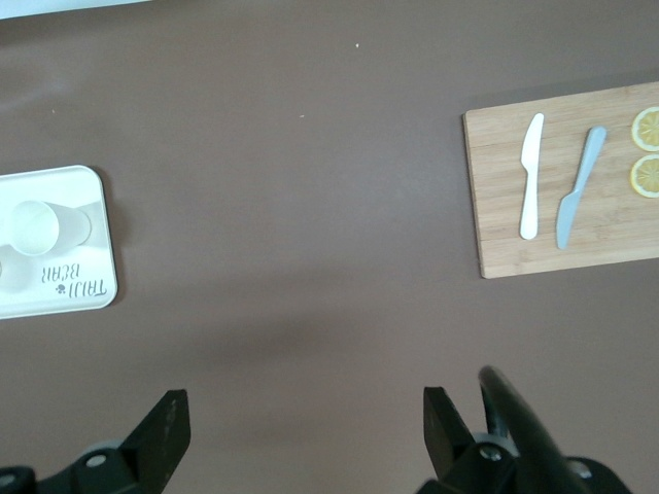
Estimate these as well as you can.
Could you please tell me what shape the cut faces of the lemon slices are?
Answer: The lemon slices are round.
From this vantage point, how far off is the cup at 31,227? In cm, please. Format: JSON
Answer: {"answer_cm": 55.7}
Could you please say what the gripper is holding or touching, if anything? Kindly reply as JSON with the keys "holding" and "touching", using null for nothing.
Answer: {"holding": null, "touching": null}
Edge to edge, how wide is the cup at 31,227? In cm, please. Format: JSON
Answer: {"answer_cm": 6.8}
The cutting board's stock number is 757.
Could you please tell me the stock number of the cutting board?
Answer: The cutting board's stock number is 757.
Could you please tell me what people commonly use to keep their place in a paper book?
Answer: A bookmark
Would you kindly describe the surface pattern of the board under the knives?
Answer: It has a light wood grain pattern.
